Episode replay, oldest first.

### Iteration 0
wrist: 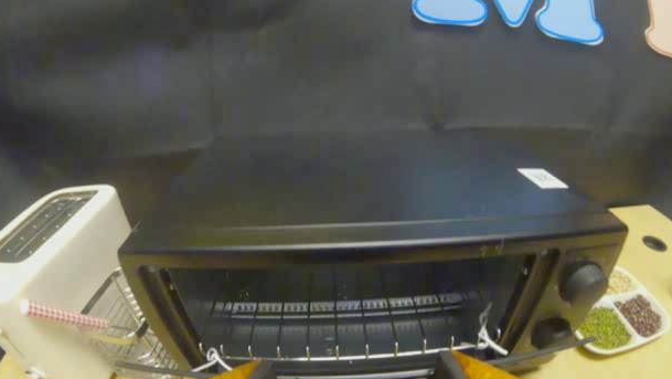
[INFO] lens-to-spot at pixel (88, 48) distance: 39.0 centimeters
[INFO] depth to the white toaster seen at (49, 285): 21.5 centimeters
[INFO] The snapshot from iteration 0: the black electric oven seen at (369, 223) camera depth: 19.7 centimeters

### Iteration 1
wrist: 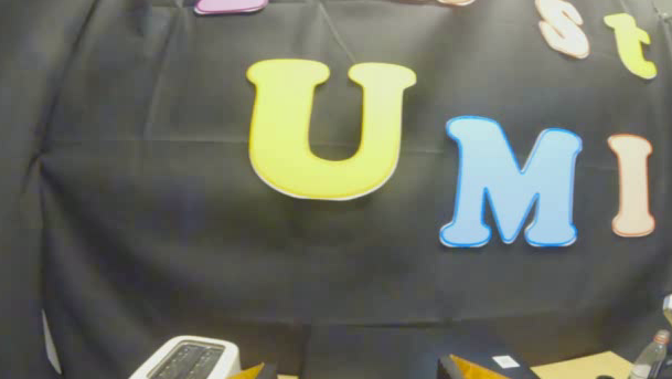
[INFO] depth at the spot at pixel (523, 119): 72.6 centimeters

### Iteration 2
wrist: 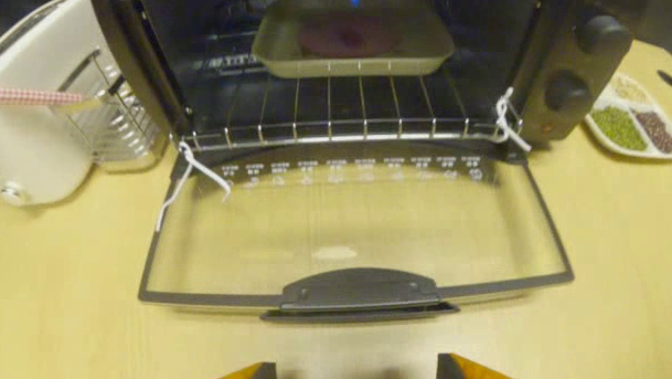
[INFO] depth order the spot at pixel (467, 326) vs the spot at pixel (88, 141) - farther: The spot at pixel (88, 141)
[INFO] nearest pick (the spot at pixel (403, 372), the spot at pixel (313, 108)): The spot at pixel (403, 372)
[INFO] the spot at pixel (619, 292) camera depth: 19.9 centimeters
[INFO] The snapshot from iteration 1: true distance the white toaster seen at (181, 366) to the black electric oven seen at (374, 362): 29.3 centimeters

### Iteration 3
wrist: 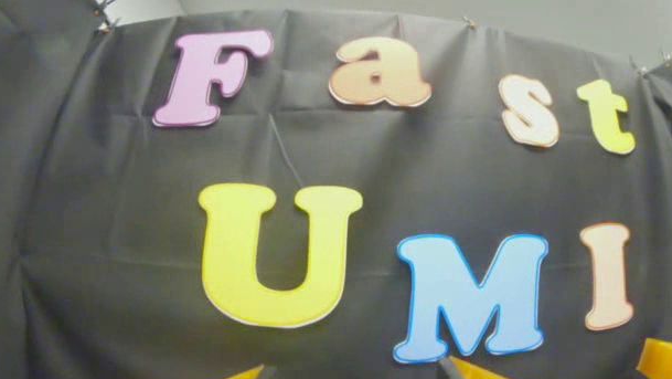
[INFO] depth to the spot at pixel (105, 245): 71.2 centimeters
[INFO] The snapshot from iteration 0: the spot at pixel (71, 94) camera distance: 41.6 centimeters
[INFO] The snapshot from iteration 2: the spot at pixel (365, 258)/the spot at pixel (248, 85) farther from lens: The spot at pixel (248, 85)
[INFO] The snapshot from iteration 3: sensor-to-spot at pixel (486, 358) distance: 66.7 centimeters
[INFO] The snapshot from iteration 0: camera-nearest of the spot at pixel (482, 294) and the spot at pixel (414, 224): The spot at pixel (414, 224)
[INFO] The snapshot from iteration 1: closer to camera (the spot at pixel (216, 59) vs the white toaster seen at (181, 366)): The white toaster seen at (181, 366)
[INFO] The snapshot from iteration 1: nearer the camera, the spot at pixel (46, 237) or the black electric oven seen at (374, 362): The black electric oven seen at (374, 362)
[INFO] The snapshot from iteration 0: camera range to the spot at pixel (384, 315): 33.3 centimeters
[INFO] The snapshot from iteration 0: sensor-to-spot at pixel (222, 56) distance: 42.9 centimeters
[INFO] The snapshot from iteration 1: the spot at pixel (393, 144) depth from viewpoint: 70.4 centimeters
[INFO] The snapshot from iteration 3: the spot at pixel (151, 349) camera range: 65.2 centimeters
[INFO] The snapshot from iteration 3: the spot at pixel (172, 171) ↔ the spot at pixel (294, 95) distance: 36.4 centimeters
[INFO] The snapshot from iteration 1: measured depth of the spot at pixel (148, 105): 68.0 centimeters
